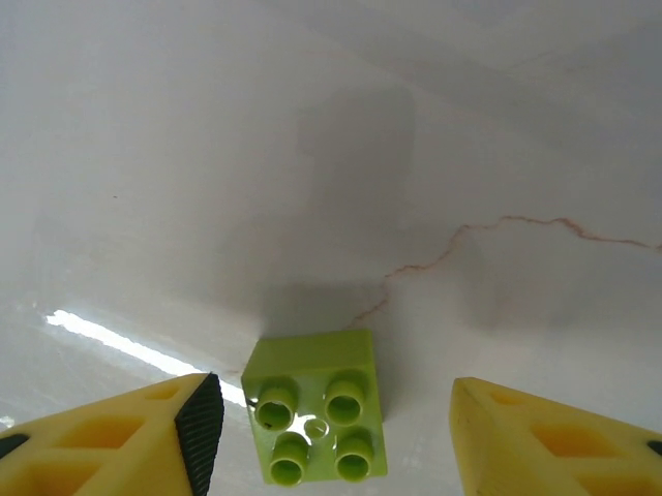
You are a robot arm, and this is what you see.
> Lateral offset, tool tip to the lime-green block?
Probably 0.5 centimetres left.
